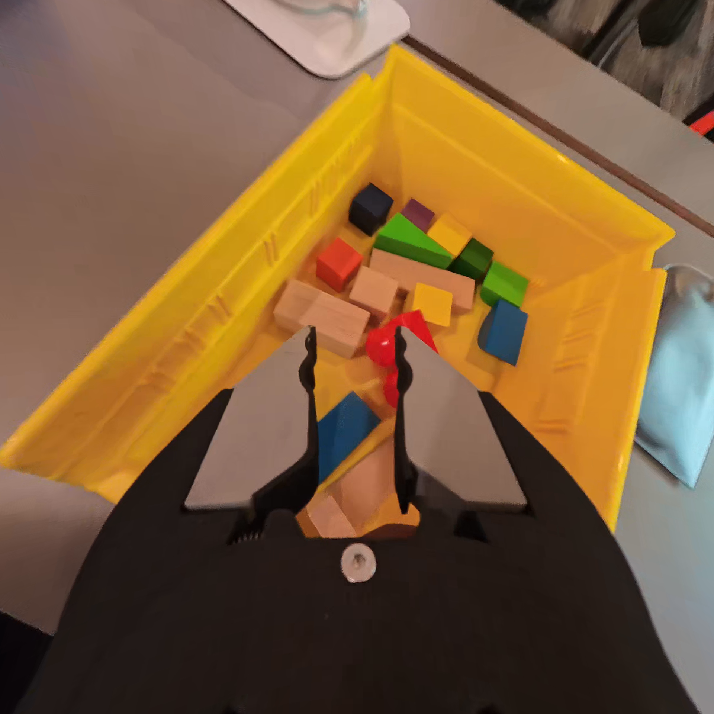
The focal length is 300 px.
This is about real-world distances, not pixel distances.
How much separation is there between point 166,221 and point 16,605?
0.252m

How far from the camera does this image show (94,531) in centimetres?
17.6

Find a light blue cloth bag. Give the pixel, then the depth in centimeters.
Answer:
[680, 367], 28.3 centimeters

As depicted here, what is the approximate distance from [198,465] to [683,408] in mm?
392

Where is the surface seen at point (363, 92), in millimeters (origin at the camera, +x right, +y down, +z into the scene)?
(4, -154, 174)

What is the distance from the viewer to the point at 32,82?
0.789 ft

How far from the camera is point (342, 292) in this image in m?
0.242

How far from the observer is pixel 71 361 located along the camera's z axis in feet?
0.644

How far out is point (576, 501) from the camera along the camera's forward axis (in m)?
0.063

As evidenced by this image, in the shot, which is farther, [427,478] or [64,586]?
[64,586]

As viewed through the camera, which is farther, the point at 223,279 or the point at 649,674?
the point at 223,279

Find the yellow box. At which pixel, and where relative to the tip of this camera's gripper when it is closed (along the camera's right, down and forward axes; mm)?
(231, 309), offset (-70, -12, 15)

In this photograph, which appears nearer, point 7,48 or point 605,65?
point 7,48

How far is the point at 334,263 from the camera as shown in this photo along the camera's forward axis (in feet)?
0.727

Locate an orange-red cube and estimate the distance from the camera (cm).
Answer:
[338, 263], 22.2 cm

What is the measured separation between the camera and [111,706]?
1.43 inches

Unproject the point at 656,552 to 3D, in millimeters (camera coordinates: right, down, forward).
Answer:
(242, 157, 241)

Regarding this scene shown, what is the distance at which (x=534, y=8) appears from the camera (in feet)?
3.526

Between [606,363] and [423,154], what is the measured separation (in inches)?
7.42

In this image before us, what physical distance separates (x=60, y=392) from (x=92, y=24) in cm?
37.2
